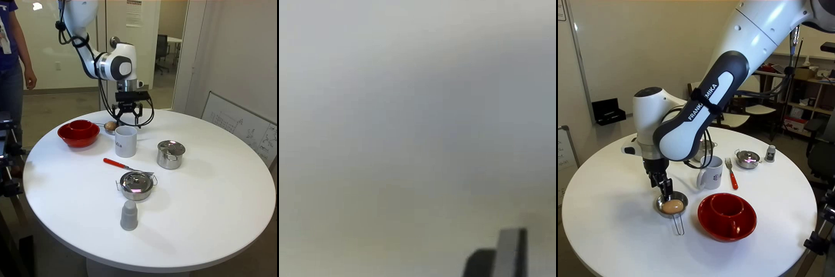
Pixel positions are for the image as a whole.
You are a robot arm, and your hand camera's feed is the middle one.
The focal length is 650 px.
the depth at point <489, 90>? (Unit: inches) The camera is 7.0 in from point <489, 90>.
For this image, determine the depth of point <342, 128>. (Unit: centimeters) I'd estimate 19.0 cm.
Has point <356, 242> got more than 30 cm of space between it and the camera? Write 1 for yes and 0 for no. 0
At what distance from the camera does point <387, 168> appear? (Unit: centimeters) The camera is 18.9 cm from point <387, 168>.
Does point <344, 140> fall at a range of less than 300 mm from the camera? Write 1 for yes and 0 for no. 1
